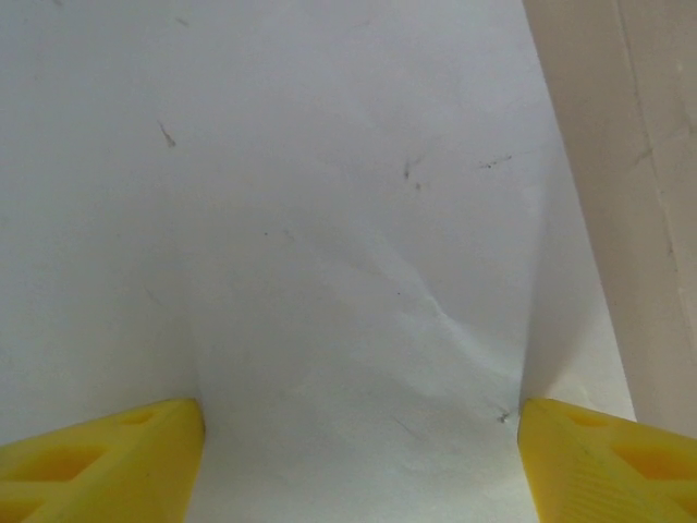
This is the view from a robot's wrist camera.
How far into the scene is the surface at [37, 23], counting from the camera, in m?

0.08 meters or so.

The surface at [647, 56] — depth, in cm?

Close to 8 centimeters.

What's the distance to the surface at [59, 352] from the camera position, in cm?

It's about 9 centimeters away.

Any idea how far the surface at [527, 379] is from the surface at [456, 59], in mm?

The distance is about 67 millimeters.

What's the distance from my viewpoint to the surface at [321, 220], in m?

I'd estimate 0.08 meters.

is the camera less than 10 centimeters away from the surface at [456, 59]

yes

